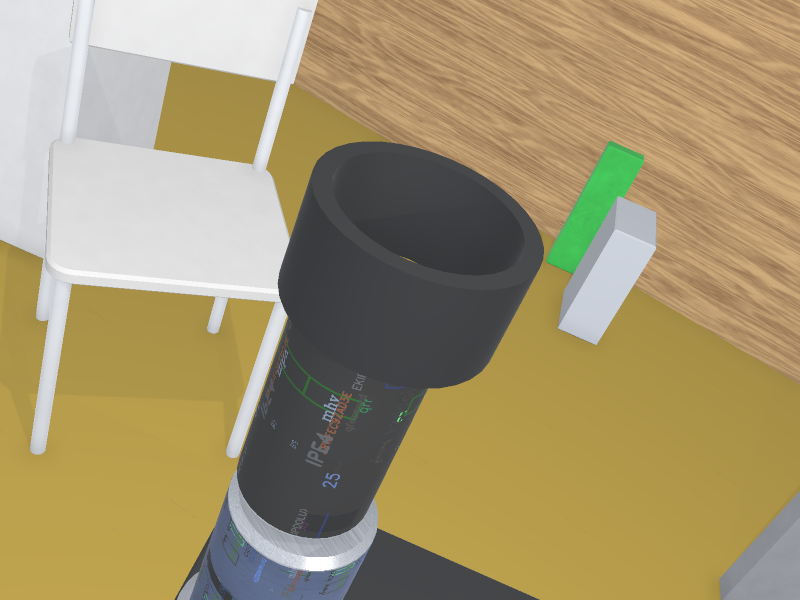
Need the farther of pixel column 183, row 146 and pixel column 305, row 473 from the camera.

pixel column 183, row 146

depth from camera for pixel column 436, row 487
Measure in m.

about 2.04 m

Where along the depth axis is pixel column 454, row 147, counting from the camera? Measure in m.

about 3.13 m

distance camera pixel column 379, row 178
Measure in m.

about 0.37 m

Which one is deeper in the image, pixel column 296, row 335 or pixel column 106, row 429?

pixel column 106, row 429

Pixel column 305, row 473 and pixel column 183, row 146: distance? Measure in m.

about 2.51 m

